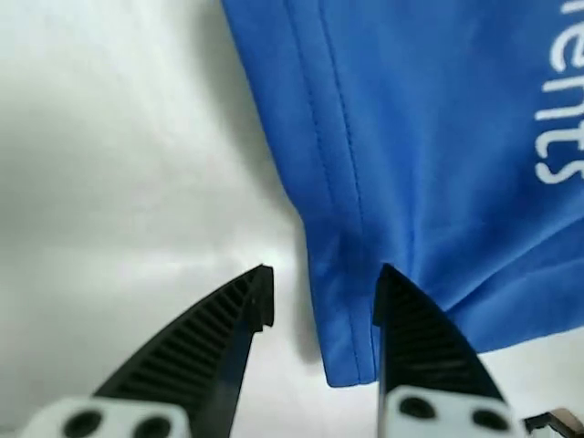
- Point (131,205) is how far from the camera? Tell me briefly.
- Maybe 12.0 cm.
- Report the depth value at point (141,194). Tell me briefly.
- Point (141,194) sits about 11.8 cm away.
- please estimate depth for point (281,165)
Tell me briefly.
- I'd estimate 11.5 cm.
